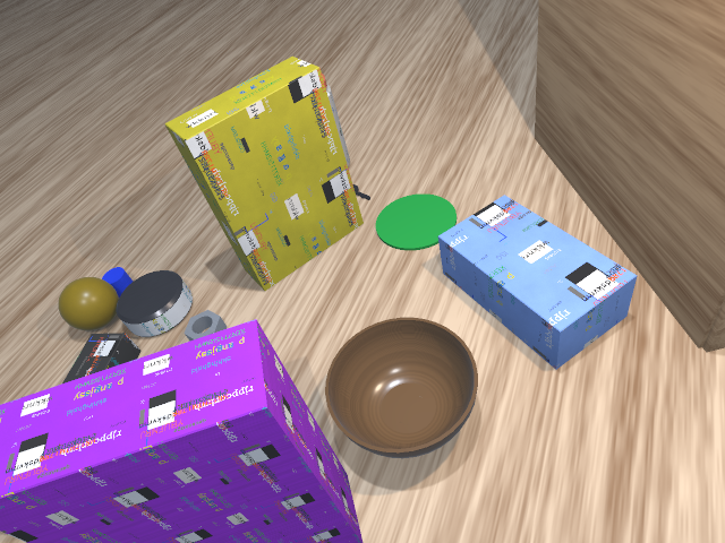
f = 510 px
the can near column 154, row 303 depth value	606 mm
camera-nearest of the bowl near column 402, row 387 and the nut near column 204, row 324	the bowl
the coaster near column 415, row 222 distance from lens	654 mm
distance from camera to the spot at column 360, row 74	986 mm
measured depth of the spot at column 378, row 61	1007 mm
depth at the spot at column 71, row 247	789 mm
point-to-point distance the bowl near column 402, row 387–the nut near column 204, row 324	256 mm
